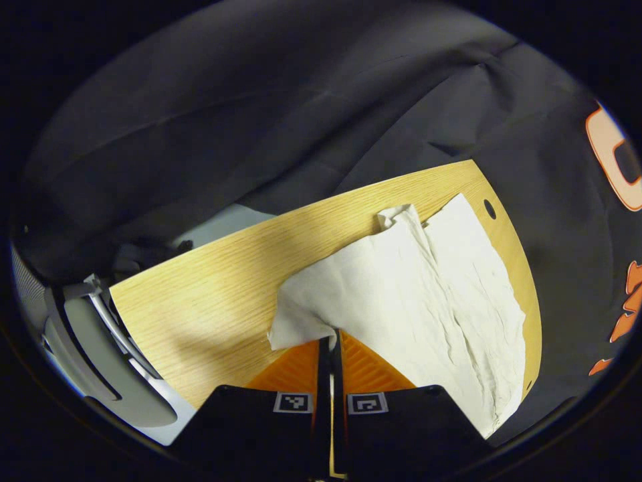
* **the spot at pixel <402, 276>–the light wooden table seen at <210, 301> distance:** 7.1 in.
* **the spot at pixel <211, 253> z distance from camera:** 6.2 in.
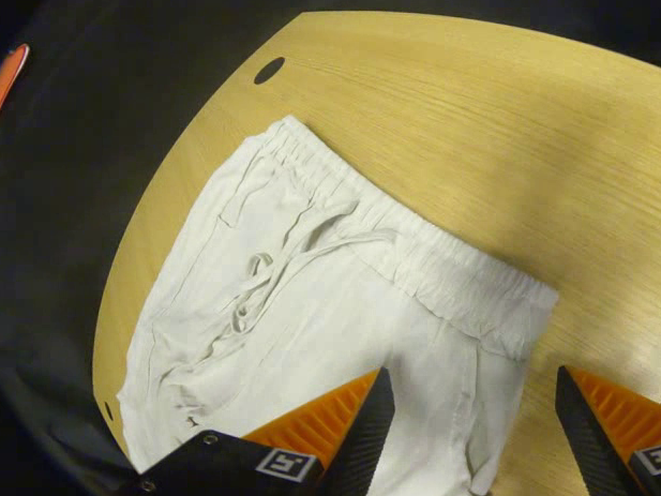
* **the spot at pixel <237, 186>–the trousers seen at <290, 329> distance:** 6.7 in.
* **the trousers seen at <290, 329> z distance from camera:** 8.7 in.
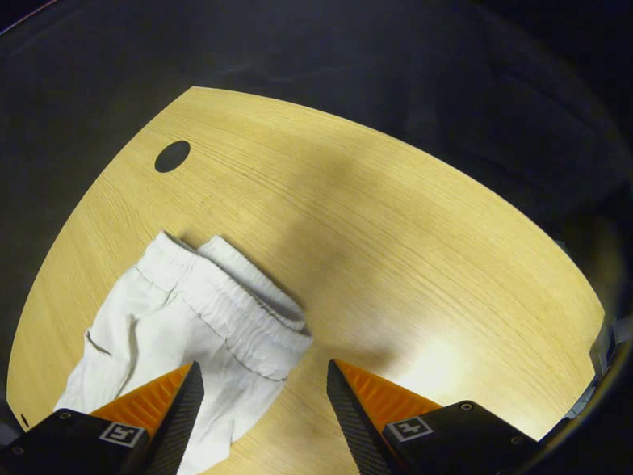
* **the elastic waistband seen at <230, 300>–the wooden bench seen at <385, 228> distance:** 5.5 in.
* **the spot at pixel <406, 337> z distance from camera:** 6.8 in.
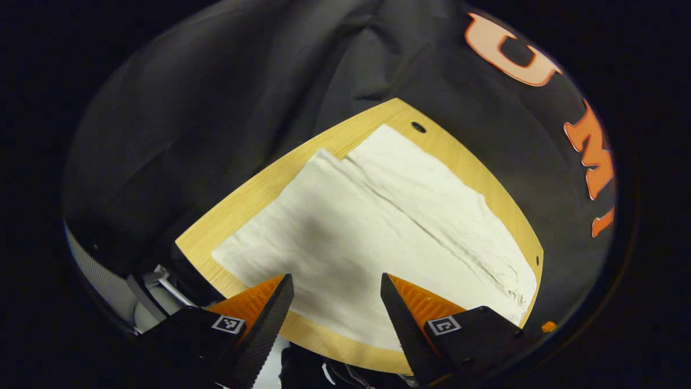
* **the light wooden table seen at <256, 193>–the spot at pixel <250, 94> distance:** 16.0 in.
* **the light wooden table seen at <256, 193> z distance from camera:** 10.3 in.
